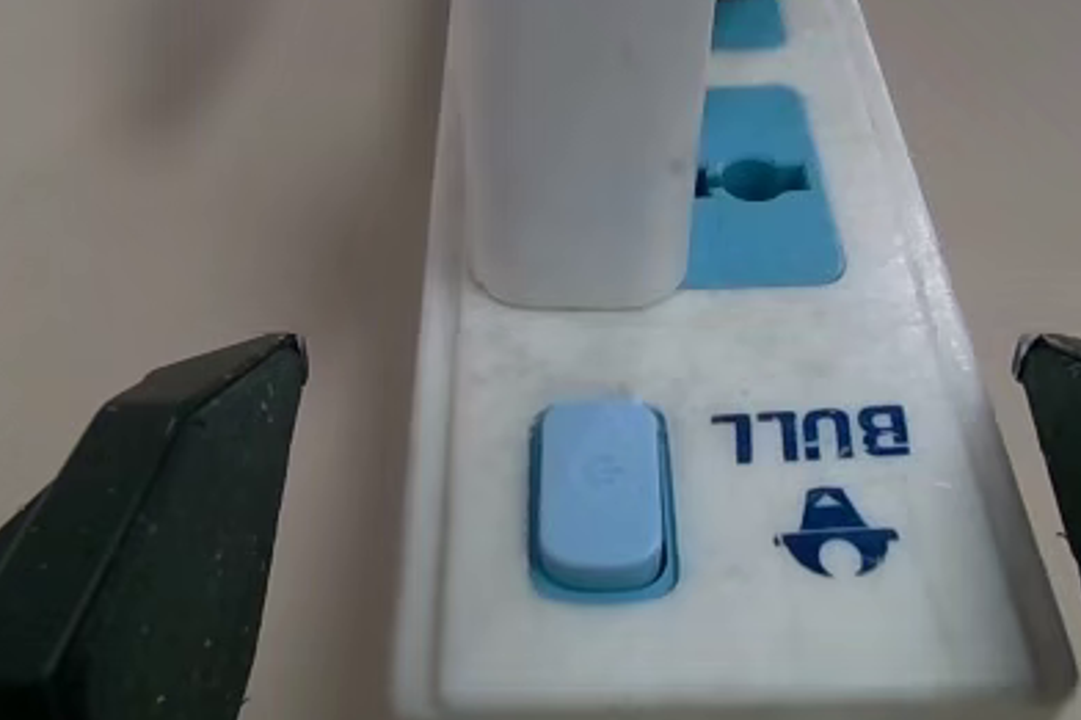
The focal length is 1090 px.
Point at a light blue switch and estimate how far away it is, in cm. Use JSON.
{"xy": [599, 495], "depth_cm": 9.3}
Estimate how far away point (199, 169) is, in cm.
16.5
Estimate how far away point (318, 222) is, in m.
0.157
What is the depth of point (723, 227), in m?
0.117
